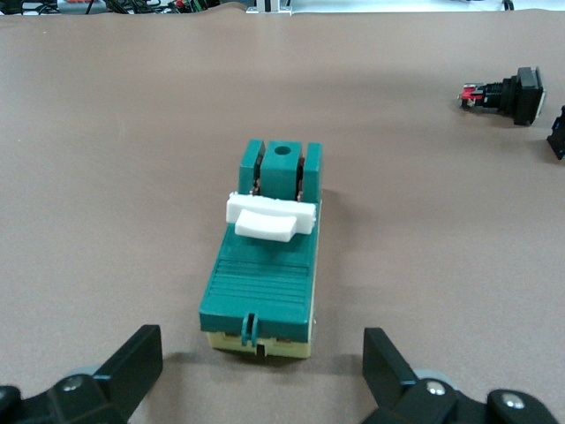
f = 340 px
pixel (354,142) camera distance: 0.279 meters
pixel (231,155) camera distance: 0.268 meters
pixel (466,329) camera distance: 0.155 meters
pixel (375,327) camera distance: 0.156 meters
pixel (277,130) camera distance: 0.297 meters
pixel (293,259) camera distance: 0.150 meters
